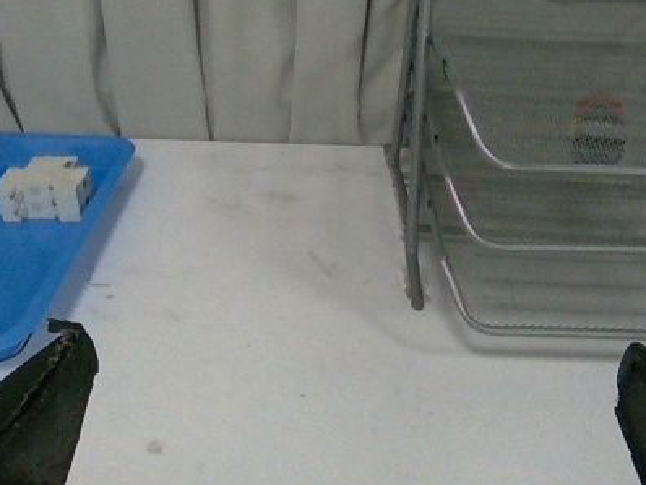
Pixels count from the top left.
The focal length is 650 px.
(1) distance from camera to point [255, 445]?
Solution: about 40.0 cm
(2) Give the depth of the white blocky component at [44, 193] relative to the camera.
Solution: about 57.1 cm
(3) Along the viewing direction, how far away is point [64, 257]?
Solution: about 49.7 cm
(4) Compute the depth of point [187, 248] in camera coordinates.
Solution: about 56.3 cm
(5) what depth is point [387, 437] at
Solution: about 41.1 cm
(6) Looking at this photo, what's the depth of point [633, 411]?
Solution: about 9.9 cm
(7) Depth reading at point [210, 425]?
Solution: about 40.9 cm
(8) Please compute the straight-line distance between the white blocky component at [44, 193] and point [187, 248].
Solution: about 14.2 cm
